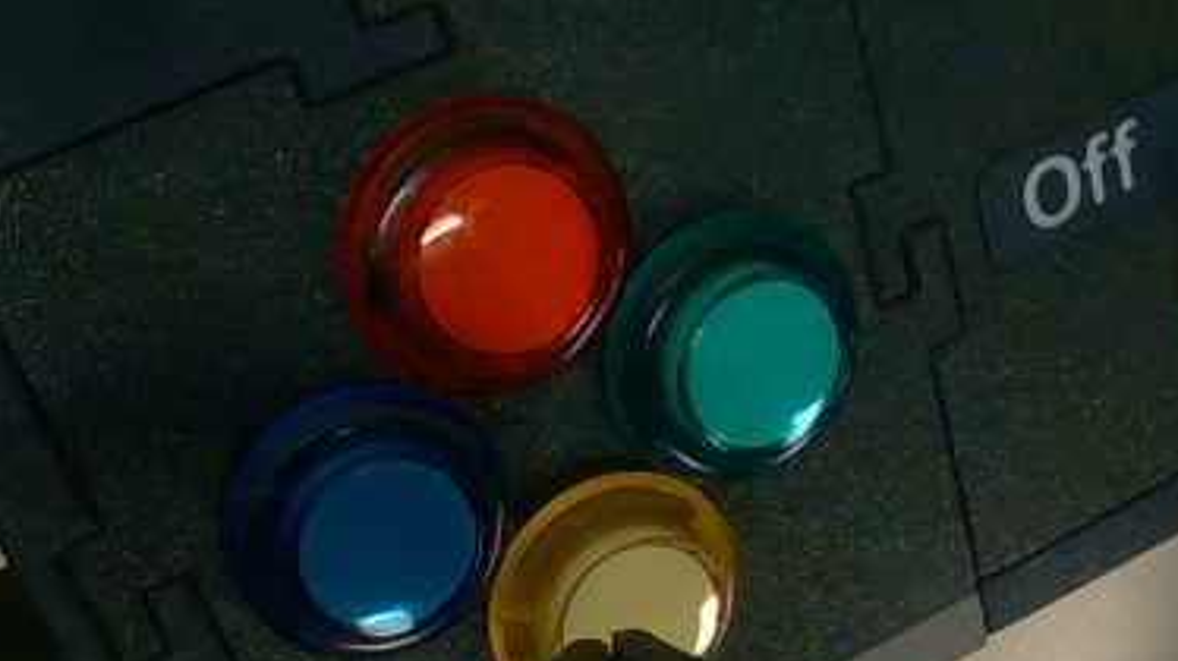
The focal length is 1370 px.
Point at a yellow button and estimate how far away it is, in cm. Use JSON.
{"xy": [622, 558], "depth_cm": 15.7}
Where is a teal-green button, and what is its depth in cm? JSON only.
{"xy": [754, 338], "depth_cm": 15.2}
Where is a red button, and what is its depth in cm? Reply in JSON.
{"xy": [483, 221], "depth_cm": 13.8}
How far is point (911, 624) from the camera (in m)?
0.186
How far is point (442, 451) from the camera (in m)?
0.149
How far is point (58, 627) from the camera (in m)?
0.145
